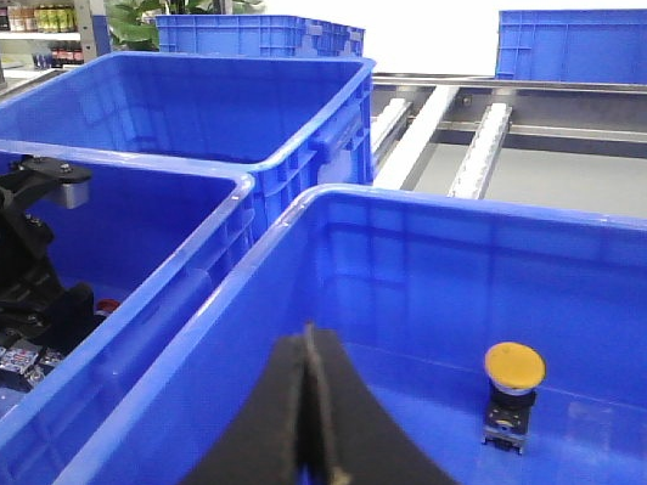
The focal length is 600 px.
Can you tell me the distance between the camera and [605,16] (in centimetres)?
126.9

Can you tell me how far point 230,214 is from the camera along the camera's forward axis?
1.467 ft

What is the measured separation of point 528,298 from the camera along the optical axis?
450 mm

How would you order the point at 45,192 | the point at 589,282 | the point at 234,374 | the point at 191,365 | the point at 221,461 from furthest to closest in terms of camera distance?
the point at 45,192 > the point at 589,282 > the point at 234,374 > the point at 191,365 > the point at 221,461

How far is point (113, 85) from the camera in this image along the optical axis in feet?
2.877

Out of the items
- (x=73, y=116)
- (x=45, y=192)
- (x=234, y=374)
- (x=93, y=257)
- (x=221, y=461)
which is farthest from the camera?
(x=73, y=116)

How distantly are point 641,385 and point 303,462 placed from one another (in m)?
0.441

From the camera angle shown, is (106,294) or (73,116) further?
(73,116)

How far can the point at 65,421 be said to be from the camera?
325 millimetres

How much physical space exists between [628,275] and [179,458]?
0.306 meters

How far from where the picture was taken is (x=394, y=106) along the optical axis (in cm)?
106.3

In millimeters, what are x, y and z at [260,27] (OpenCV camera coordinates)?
(-162, -557, 1525)

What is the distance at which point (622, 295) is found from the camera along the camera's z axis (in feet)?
1.384

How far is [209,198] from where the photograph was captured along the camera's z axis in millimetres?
513

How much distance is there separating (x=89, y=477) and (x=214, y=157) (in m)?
0.676

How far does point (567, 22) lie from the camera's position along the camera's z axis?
129.8 cm

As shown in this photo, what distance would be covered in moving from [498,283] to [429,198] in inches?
3.20

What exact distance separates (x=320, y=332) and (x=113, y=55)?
0.881m

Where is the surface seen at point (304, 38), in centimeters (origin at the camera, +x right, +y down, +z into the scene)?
(-5.0, -54.8, 158.7)

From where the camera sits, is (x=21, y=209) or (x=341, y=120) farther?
(x=341, y=120)

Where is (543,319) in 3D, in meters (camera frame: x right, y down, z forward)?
(0.161, 0.056, 0.456)

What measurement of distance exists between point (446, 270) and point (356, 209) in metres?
0.083
